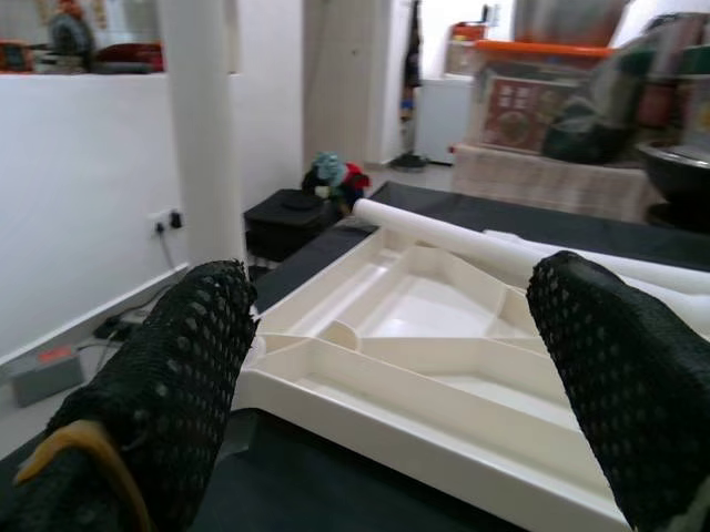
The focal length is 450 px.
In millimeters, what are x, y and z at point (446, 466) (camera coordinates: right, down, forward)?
(50, 115, 249)

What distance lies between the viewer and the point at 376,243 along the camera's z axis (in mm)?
545

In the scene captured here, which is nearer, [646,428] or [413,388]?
[646,428]

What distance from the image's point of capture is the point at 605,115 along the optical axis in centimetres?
108.7

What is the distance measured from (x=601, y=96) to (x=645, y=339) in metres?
1.215

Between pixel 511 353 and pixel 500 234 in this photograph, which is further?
pixel 500 234

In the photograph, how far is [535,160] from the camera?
3.707ft

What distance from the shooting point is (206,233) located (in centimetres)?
28.4

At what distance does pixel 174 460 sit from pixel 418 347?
0.977 feet

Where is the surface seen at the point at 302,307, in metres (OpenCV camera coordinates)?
(-0.049, 0.043, 0.401)

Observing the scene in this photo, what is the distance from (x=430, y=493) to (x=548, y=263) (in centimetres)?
21.8

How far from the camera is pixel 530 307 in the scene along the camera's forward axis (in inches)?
4.03

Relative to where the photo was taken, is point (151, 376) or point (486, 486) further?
point (486, 486)

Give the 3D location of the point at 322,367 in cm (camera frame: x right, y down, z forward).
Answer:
(-2.6, 8.1, 33.6)

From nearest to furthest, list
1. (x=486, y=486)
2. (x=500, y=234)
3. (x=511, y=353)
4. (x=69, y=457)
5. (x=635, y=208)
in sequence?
(x=69, y=457) < (x=486, y=486) < (x=511, y=353) < (x=500, y=234) < (x=635, y=208)

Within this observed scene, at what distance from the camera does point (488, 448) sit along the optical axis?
0.920 feet

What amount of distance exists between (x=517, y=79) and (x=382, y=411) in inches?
41.86

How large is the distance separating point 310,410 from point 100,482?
245 millimetres

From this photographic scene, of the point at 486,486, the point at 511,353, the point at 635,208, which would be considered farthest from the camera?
the point at 635,208

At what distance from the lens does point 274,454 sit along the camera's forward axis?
0.285 m

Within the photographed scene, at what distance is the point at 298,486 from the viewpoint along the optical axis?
265mm

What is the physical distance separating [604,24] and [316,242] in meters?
0.937

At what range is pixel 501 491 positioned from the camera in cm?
23.8
